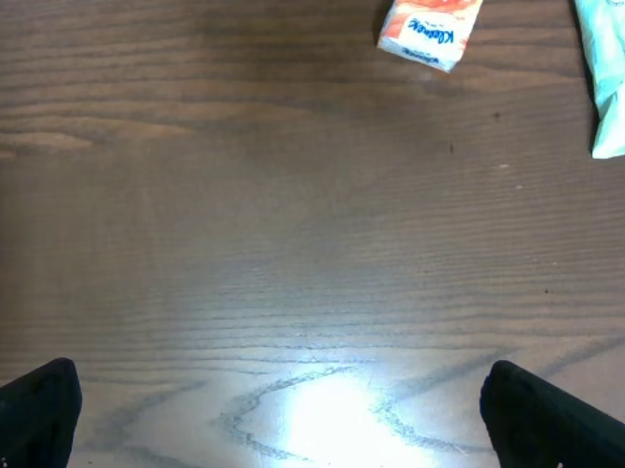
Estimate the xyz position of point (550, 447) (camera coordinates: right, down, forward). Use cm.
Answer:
(4.1, 3.7, 7.6)

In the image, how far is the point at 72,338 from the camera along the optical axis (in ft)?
1.003

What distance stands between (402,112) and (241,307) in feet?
0.597

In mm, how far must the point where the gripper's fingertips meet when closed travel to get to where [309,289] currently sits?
214

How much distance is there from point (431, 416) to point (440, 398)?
0.049ft

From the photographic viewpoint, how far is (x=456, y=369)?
0.312m

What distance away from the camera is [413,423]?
31.3 centimetres

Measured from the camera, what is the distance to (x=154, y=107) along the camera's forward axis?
0.991ft

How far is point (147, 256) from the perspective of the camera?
12.02 inches

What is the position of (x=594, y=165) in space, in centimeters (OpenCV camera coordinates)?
(19.5, -4.8, 31.0)

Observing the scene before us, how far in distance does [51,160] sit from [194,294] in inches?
5.83

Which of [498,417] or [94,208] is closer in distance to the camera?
[498,417]

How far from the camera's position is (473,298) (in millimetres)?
311

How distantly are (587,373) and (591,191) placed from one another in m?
0.129

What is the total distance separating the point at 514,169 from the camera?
309mm

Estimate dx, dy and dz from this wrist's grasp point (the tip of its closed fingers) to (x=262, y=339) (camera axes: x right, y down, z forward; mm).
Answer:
(-29, 44, 214)

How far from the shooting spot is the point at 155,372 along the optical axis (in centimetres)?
30.8

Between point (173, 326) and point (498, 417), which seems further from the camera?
point (173, 326)

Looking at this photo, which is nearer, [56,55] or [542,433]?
[542,433]

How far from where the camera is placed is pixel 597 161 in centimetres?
30.9

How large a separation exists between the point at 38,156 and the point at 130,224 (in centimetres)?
8.8

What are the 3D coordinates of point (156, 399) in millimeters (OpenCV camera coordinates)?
(-118, 125, 309)

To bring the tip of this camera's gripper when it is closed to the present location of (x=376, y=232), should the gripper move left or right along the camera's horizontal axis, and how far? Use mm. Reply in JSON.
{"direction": "right", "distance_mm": 54}

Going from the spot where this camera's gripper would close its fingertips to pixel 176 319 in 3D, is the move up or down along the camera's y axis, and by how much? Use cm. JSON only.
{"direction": "down", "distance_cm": 2.9}

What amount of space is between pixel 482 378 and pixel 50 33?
40.7cm
